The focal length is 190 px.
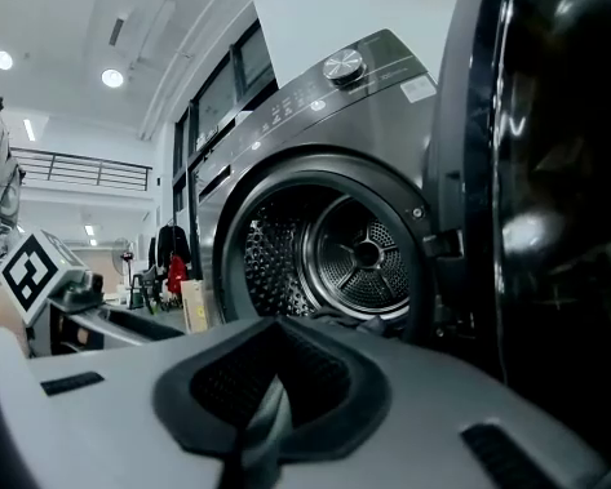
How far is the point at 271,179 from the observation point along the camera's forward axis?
33.6 cm

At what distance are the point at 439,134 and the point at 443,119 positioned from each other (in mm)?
13

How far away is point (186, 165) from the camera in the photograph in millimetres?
3072

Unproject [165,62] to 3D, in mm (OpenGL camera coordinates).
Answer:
(-2915, 3922, -2441)

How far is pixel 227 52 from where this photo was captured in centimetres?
244.6

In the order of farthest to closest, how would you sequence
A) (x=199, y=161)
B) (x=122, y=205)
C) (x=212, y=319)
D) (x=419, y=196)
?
(x=122, y=205) > (x=199, y=161) > (x=212, y=319) > (x=419, y=196)

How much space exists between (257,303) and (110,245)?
5.718m

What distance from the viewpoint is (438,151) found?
13.8cm

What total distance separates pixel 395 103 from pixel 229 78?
3.943 metres

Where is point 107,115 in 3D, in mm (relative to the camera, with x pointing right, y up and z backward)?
(-5098, 3291, -2817)

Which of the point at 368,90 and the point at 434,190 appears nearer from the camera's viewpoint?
the point at 434,190

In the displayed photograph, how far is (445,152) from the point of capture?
13.2 cm

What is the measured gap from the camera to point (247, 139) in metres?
0.346

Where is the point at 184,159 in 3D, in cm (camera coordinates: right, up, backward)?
(-262.2, 183.5, -345.7)

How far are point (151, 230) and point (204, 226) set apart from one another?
4775 mm

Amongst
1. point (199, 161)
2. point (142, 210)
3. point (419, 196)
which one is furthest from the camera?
point (142, 210)

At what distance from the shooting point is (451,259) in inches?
6.05

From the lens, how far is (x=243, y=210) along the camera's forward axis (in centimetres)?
38.8

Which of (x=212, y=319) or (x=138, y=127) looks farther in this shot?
(x=138, y=127)

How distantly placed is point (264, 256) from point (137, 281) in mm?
3722

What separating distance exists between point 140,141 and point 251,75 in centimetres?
412.1

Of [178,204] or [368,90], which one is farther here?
[178,204]

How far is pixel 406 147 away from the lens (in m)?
0.204
